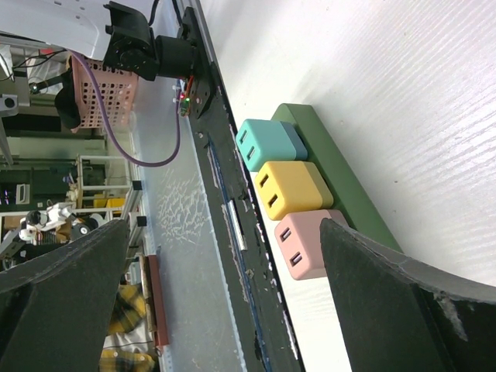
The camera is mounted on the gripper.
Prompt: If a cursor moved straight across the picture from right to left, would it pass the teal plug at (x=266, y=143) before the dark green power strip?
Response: No

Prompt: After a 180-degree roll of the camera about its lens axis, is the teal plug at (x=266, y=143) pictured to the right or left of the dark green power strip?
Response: Right

